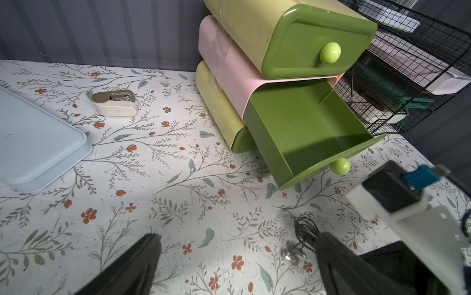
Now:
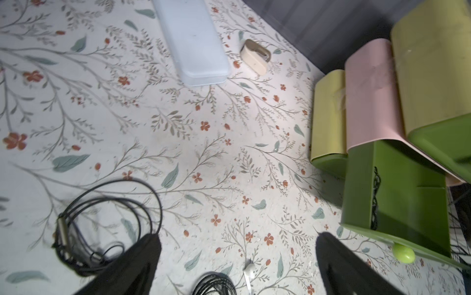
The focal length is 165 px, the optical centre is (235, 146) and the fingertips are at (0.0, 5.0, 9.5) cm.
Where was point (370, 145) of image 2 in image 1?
[250, 104]
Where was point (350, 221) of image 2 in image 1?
[281, 181]
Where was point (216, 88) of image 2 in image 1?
[84, 164]
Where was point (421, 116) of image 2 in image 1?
[257, 52]
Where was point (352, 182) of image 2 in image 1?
[261, 147]
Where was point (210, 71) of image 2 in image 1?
[53, 157]
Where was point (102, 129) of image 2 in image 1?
out of view
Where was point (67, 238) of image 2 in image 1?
out of view
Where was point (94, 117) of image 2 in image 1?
out of view
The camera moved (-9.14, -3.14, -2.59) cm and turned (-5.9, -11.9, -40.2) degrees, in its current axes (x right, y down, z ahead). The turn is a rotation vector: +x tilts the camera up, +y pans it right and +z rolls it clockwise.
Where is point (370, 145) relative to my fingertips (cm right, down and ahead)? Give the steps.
Match in image 1: (250, 104)
Lens distortion: small
Without the rotation = (250, 104) rotated by (5.9, 11.9, 40.2) degrees = (316, 118)
Parallax in x = 316 - 370 = -54 px
Pixels from centre = 316 - 235 = 81 px
Depth = (focal length × move right - pixels from centre × move ahead) / parallax = (165 × (-9.14) - 81 × (-2.59)) / (-54) = (-1508.1 - (-209.79)) / (-54) = -1298.31 / (-54) = 24.0 cm
Right of the camera = (x - centre x) × depth / focal length = (370 - 235) × 24.0 / 165 = 19.6 cm
Down from the camera = (y - centre y) × depth / focal length = (145 - 146) × 24.0 / 165 = -0.1 cm
From the fingertips = (right, down, depth) - fingertips = (19.6, -0.1, 24.0) - (0.0, 5.0, 9.5) = (19.6, -5.1, 14.5) cm
Would the fingertips close on that exact spot? no
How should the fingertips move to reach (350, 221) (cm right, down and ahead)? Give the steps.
Match in image 1: (281, 181)
Lens distortion: small
Without the rotation = (281, 181) rotated by (5.9, 11.9, 40.2) degrees = (286, 200)
Parallax in x = 286 - 350 = -64 px
Pixels from centre = 286 - 235 = 51 px
Depth = (focal length × move right - pixels from centre × move ahead) / parallax = (165 × (-9.14) - 51 × (-2.59)) / (-64) = (-1508.1 - (-132.09)) / (-64) = -1376.01 / (-64) = 21.5 cm
Right of the camera ≈ 14.9 cm
Down from the camera ≈ 9.1 cm
From the fingertips = (right, down, depth) - fingertips = (14.9, 9.1, 21.5) - (0.0, 5.0, 9.5) = (14.9, 4.1, 12.0) cm
Would the fingertips close on that exact spot? no
